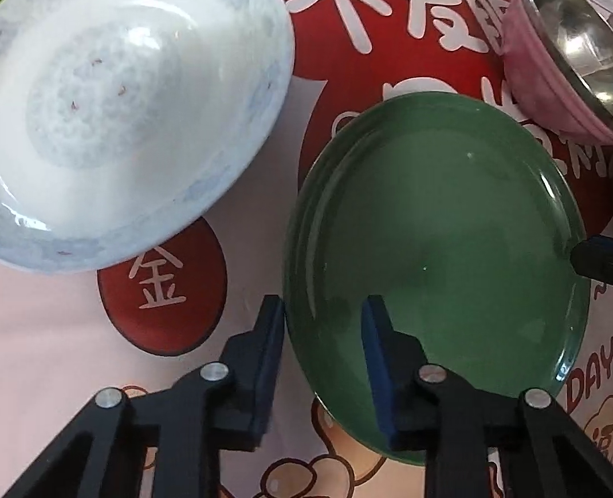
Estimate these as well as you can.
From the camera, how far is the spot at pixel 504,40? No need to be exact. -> ~6 inches
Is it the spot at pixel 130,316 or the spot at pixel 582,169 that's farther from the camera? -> the spot at pixel 582,169
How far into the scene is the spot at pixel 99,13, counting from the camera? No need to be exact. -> ~5 inches
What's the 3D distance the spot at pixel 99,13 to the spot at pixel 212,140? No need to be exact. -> ~4 inches
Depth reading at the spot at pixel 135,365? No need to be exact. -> ~5 inches
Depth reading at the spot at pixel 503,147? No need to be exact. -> ~6 inches
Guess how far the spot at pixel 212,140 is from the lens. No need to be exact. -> ~5 inches
